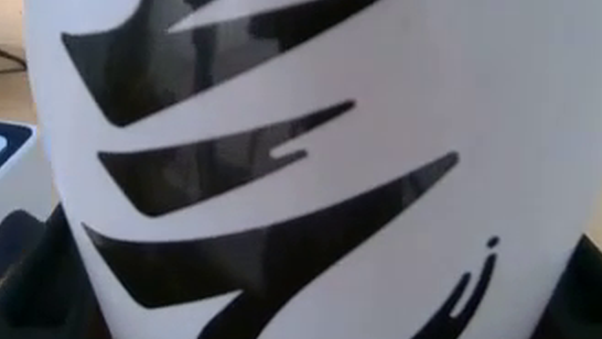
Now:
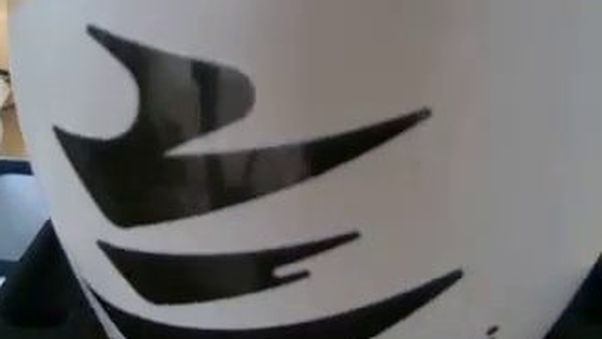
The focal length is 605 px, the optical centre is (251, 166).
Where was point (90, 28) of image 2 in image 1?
moved
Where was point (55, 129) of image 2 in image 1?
moved
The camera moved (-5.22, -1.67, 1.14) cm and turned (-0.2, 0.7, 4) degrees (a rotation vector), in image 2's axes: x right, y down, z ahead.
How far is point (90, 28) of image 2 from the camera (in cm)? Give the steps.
Match in image 1: it moved, so can't triangulate
Depth ~ 5.8 cm
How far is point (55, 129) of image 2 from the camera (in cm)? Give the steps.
Match in image 1: it moved, so can't triangulate
Depth ~ 6.7 cm
